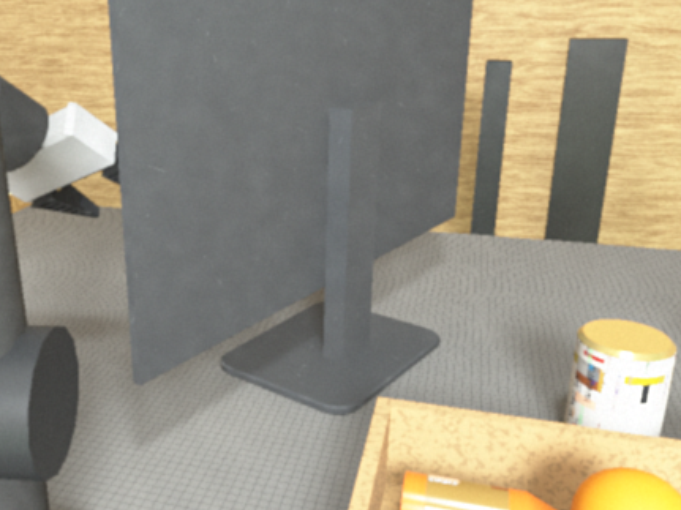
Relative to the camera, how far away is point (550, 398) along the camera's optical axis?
787mm

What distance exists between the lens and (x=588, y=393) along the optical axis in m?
0.67

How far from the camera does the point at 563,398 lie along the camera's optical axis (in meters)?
0.79

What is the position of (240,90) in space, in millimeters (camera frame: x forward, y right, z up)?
(617, -83, 137)

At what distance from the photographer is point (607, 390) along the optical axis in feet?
2.15

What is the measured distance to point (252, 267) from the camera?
2.237 feet

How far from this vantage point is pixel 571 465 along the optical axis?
601mm

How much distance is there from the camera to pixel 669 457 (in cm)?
58.5

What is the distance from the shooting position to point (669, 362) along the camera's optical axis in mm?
650

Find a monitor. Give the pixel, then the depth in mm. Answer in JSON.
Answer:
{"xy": [282, 130], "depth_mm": 677}

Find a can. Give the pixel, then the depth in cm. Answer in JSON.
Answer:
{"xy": [620, 378], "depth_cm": 64.8}
